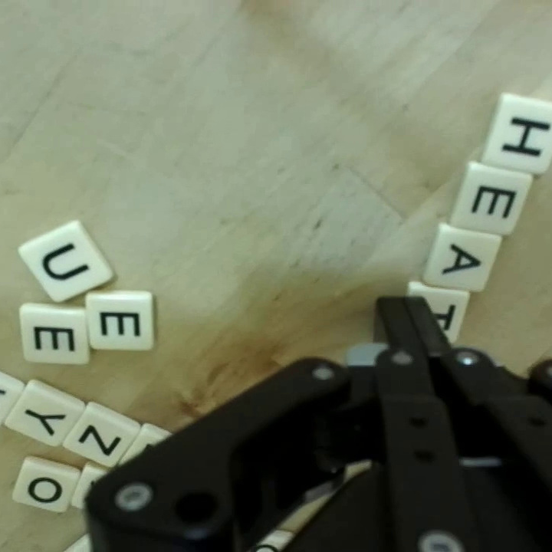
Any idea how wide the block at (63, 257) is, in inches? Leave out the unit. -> 0.8
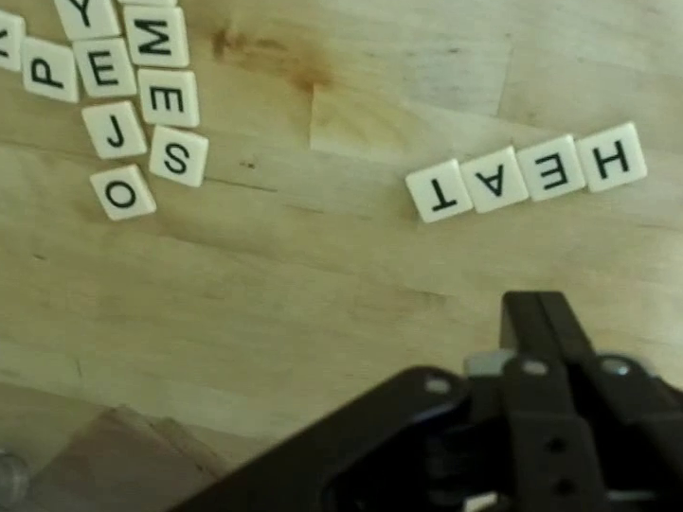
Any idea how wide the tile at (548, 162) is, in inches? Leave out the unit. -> 0.7
